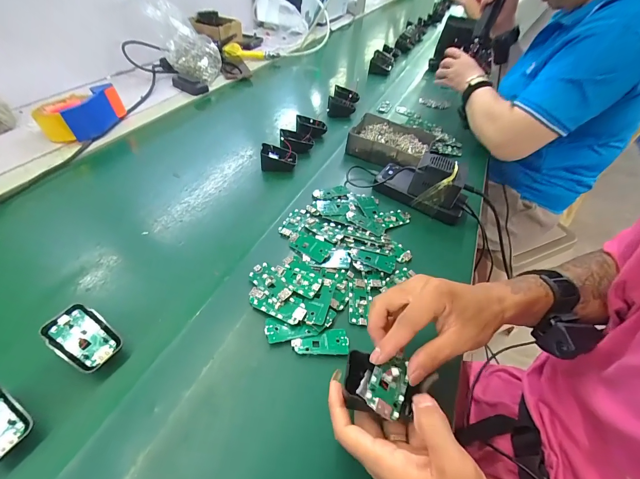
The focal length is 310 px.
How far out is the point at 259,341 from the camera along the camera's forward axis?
0.337 m

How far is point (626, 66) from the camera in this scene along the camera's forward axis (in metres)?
0.550

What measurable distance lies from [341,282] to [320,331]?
0.081 m

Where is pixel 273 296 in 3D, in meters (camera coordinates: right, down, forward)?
(-0.057, 0.069, 0.368)

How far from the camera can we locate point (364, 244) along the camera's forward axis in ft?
1.481

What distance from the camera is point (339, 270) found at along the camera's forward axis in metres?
0.415

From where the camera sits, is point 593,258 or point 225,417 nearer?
point 225,417

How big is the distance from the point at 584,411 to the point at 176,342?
0.433m

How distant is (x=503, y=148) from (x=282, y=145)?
45.4cm

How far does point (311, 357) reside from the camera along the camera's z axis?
0.334 metres

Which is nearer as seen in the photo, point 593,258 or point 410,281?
point 410,281

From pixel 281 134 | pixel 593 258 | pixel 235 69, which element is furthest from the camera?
pixel 235 69

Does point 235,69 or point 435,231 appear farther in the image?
point 235,69

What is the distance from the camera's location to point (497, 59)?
838mm

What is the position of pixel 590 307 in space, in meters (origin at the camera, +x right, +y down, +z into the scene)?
(0.296, 0.075, 0.343)

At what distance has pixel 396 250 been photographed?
46.5 centimetres

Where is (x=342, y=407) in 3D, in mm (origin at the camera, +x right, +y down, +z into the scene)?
(19, 139, 252)

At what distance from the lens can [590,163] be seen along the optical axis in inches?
27.73

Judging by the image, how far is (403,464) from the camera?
210 mm

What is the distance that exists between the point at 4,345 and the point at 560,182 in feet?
3.490

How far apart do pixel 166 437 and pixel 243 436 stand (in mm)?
70

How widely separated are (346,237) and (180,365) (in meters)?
0.269

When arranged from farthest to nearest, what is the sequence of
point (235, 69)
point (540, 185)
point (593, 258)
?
point (235, 69)
point (540, 185)
point (593, 258)
